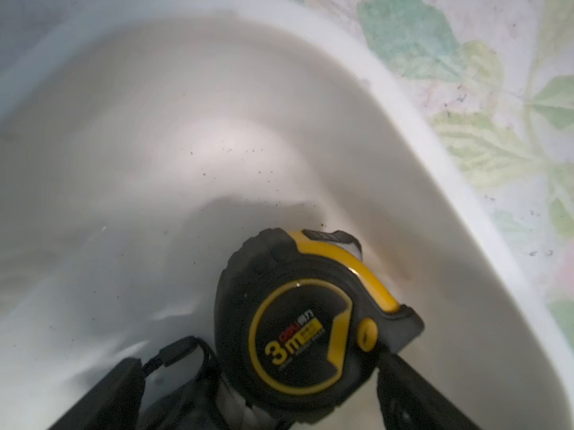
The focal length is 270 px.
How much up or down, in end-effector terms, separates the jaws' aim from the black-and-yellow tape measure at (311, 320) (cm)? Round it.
Up by 2 cm

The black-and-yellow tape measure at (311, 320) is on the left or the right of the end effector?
Right

